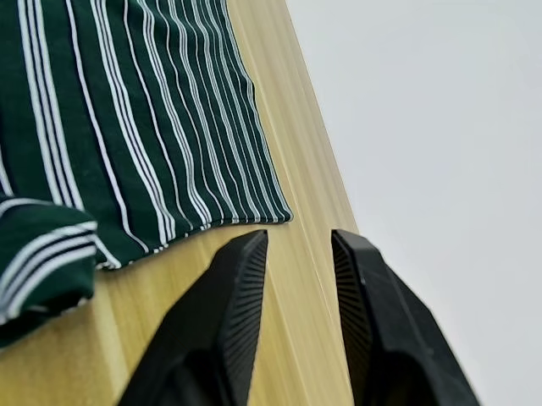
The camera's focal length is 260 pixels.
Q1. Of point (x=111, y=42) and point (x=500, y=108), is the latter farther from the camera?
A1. yes

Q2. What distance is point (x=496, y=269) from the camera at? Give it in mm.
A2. 535

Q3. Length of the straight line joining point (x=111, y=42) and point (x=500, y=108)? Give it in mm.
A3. 679

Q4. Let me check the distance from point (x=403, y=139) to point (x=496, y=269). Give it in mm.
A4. 337

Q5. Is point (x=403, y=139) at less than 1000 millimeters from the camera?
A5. yes

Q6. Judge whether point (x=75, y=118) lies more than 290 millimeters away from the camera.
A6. no

